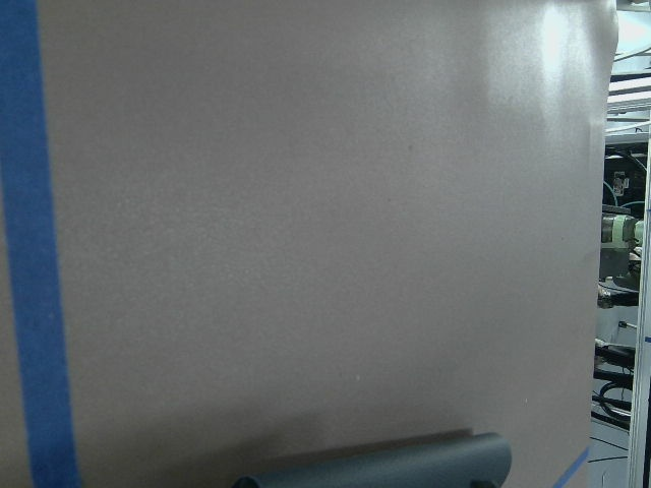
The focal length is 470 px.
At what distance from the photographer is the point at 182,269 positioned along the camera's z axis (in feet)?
0.464

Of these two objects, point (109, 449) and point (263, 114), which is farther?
point (263, 114)

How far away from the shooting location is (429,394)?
9.50 inches

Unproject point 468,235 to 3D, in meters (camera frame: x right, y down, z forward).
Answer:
(0.078, -0.004, 0.255)

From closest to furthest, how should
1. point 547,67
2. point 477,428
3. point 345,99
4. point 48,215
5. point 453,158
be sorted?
point 48,215, point 345,99, point 453,158, point 477,428, point 547,67

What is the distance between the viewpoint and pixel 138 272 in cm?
13.2

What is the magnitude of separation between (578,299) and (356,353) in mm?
267

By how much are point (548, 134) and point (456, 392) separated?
0.606ft

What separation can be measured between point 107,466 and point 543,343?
304 mm

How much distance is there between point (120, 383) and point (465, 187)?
7.47 inches

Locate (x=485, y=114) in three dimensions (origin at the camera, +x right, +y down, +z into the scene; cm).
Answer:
(8.8, -7.1, 25.8)

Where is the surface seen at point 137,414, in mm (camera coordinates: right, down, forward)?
(-54, 50, 135)

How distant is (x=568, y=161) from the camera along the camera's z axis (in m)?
0.346

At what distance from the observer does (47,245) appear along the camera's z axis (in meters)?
0.115

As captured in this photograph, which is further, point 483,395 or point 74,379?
point 483,395

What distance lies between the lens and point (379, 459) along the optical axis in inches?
7.76

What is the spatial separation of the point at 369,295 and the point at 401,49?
0.108 m

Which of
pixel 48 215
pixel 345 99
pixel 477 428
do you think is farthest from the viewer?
pixel 477 428

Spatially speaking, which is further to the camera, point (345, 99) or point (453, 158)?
point (453, 158)

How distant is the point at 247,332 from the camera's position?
0.525 ft

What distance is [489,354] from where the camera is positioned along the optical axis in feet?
0.929

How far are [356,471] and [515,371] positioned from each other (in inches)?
6.64

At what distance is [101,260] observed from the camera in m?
0.125
